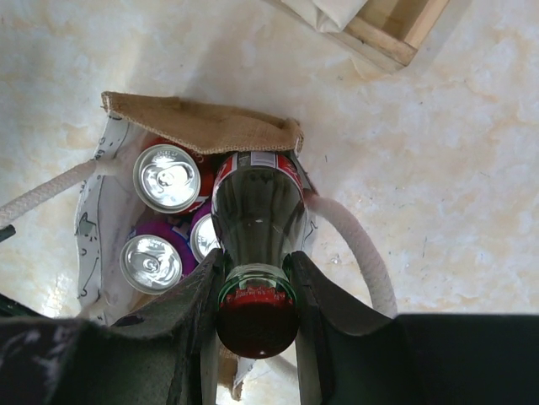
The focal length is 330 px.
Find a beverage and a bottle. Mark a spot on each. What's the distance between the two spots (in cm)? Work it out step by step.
Beverage: pixel (156, 256), depth ≈ 27.1 cm
Bottle: pixel (258, 217), depth ≈ 14.9 cm
Difference in the image plane ≈ 9.6 cm
Depth difference = 27.1 - 14.9 = 12.2 cm
Distance = √(difference in the image plane² + depth difference²) = √(9.6² + 12.2²) = 15.5 cm
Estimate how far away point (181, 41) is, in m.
0.335
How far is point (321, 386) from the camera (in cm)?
6.4
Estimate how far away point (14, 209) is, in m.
0.177
